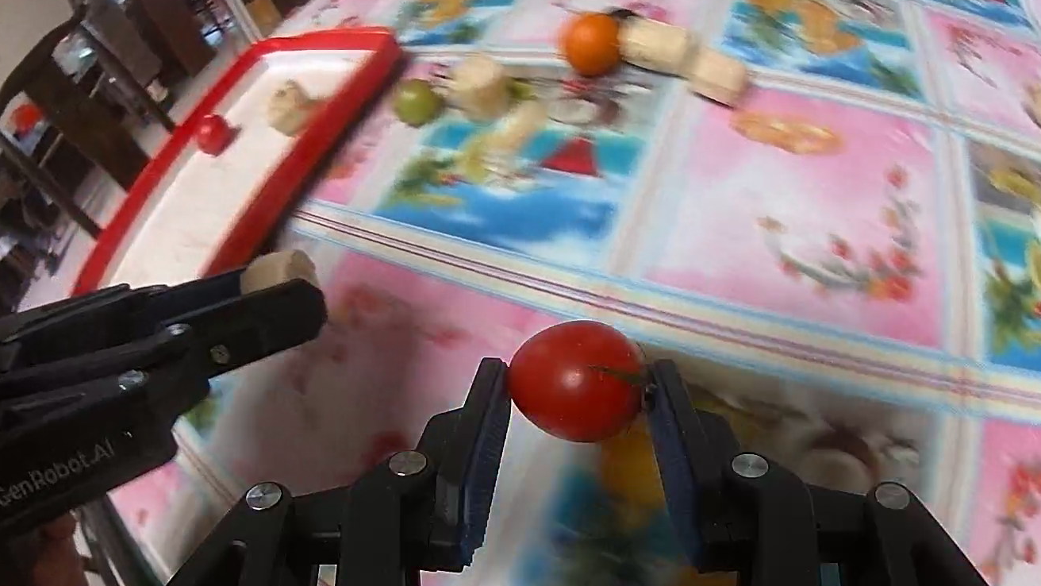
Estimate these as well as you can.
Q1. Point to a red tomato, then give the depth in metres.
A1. x=577, y=391, 0.106 metres

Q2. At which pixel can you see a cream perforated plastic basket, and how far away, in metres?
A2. I can't see the cream perforated plastic basket here.

